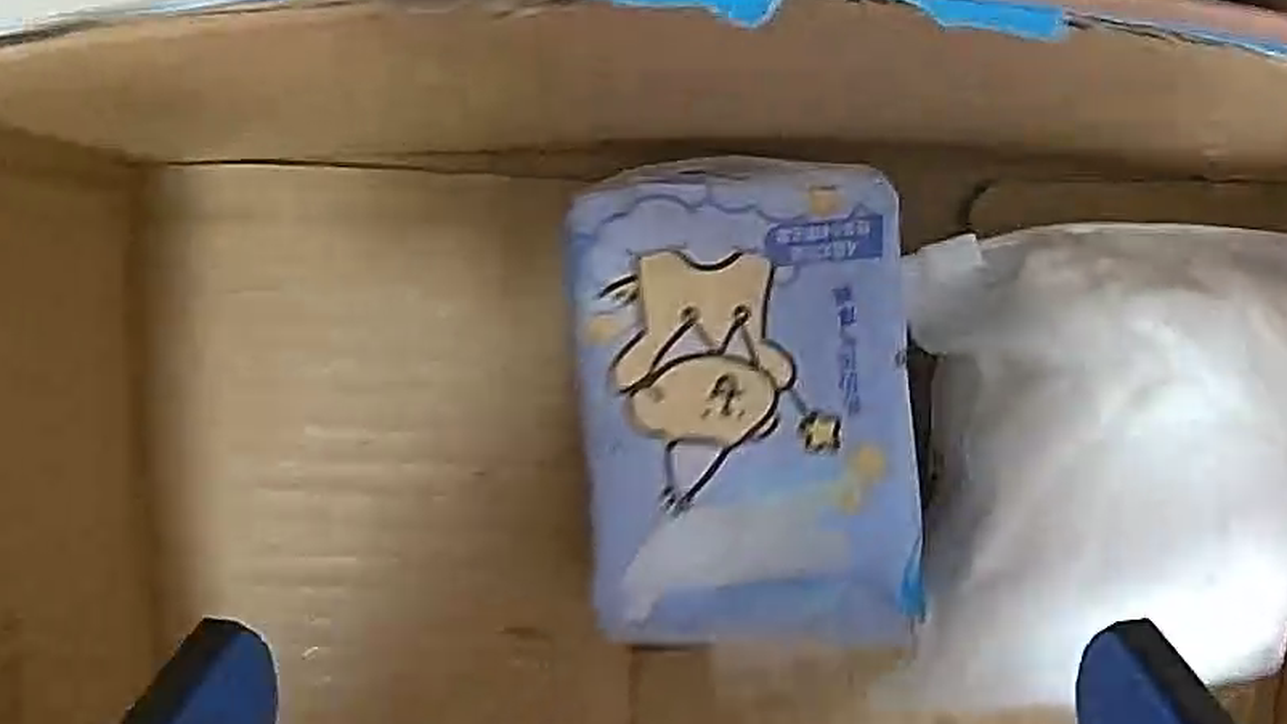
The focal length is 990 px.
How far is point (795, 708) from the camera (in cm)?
23.3
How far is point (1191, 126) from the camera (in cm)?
16.8
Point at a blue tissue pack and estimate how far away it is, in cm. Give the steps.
Pixel: (730, 294)
Endpoints: (728, 161), (761, 638)
Size in pixels = sqrt((761 - 728)^2 + (638 - 161)^2) = 478 px
Physical size: about 9.7 cm
Depth = focal length * physical size / size in pixels = 990 * 9.7 / 478 = 20.1 cm
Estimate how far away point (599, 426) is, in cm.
19.6
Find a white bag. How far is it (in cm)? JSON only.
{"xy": [1132, 387], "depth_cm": 17.6}
